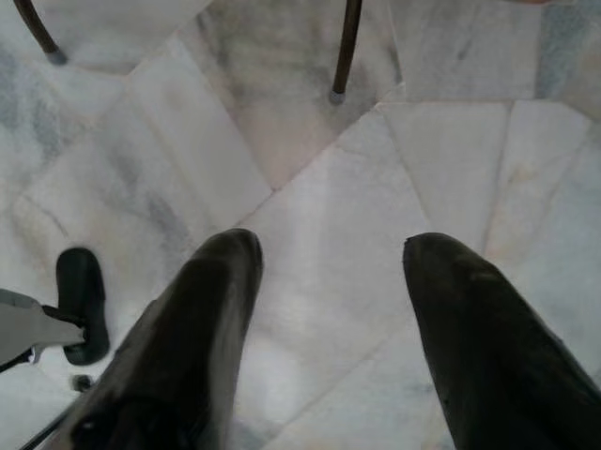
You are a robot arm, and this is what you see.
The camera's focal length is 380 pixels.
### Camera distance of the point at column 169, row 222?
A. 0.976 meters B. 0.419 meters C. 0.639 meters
C

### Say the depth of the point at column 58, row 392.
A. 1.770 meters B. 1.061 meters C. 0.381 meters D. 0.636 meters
D

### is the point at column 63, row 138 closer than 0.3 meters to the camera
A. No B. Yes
A

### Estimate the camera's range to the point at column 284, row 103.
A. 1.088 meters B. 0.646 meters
B

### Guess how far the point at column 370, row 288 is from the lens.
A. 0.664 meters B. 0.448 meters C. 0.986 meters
A

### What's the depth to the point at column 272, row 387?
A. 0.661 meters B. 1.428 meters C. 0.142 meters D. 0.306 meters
A

